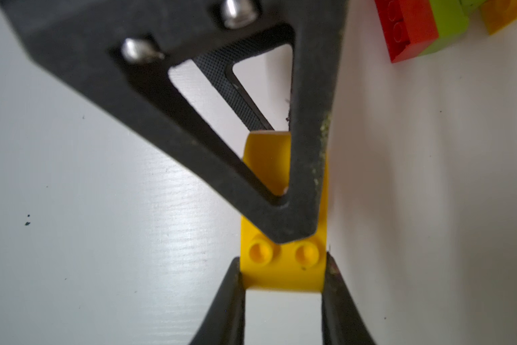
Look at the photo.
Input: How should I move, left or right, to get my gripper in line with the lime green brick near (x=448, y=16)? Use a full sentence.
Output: Measured against the claw, the lime green brick near (x=448, y=16) lies right.
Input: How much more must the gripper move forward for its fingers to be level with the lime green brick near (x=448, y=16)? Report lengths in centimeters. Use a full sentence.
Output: The lime green brick near (x=448, y=16) lies ahead of the gripper tips, along the gripper axis, by 11.2 cm.
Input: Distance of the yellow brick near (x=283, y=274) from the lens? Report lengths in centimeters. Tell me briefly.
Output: The depth of the yellow brick near (x=283, y=274) is 8.3 cm.
